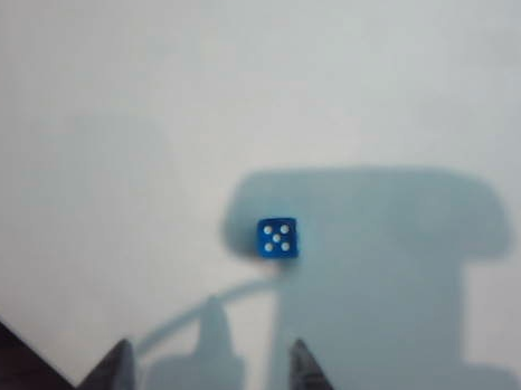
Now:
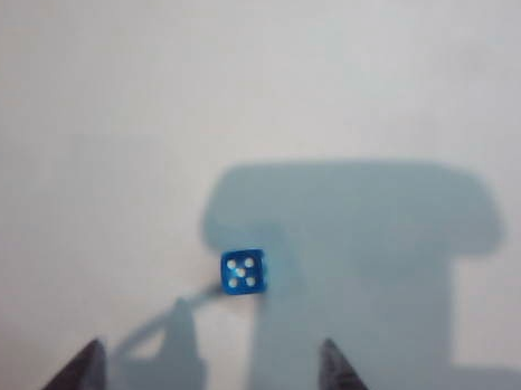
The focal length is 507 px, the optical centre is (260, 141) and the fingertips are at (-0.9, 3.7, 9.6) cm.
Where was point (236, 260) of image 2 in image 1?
[272, 226]
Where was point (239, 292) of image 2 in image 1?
[274, 256]
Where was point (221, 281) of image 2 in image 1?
[257, 246]
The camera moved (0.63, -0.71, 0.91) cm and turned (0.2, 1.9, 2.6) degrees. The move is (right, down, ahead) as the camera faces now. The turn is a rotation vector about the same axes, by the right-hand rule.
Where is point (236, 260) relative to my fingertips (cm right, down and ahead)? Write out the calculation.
Match in image 1: (272, 226)
Lens distortion: small
Corrected for the turn = (272, 226) rotated by (-0.2, -1.9, -2.6) degrees = (259, 228)
Disparity in y = 228 − 260 = -32 px
Pixels from centre = 228 − 141 = 87 px
Depth = (focal length × move down − pixels from centre × move ahead) ÷ disparity = (507 × (-0.71) − 87 × 0.91) ÷ (-32) = (-359.97 − 79.17) ÷ (-32) = -439.14 ÷ (-32) = 13.7 cm
Right of the camera = (x − centre x) × depth ÷ focal length = (236 − 260) × 13.7 ÷ 507 = -0.6 cm
Down from the camera = (y − centre y) × depth ÷ focal length = (260 − 141) × 13.7 ÷ 507 = 3.2 cm
From the fingertips = (right, down, depth) − fingertips = (-0.6, 3.2, 13.7) − (-0.9, 3.7, 9.6) = (0.3, -0.5, 4.1) cm
Would the fingertips close on that exact spot? no
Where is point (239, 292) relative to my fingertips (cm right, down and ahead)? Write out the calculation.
Match in image 1: (274, 256)
Lens distortion: small
Corrected for the turn = (274, 256) rotated by (-0.2, -1.9, -2.6) degrees = (262, 257)
Disparity in y = 257 − 292 = -35 px
Pixels from centre = 257 − 141 = 116 px
Depth = (focal length × move down − pixels from centre × move ahead) ÷ disparity = (507 × (-0.71) − 116 × 0.91) ÷ (-35) = (-359.97 − 105.56) ÷ (-35) = -465.53 ÷ (-35) = 13.3 cm
Right of the camera = (x − centre x) × depth ÷ focal length = (239 − 260) × 13.3 ÷ 507 = -0.6 cm
Down from the camera = (y − centre y) × depth ÷ focal length = (292 − 141) × 13.3 ÷ 507 = 4.0 cm
From the fingertips = (right, down, depth) − fingertips = (-0.6, 4.0, 13.3) − (-0.9, 3.7, 9.6) = (0.3, 0.3, 3.7) cm
Would the fingertips close on that exact spot? no
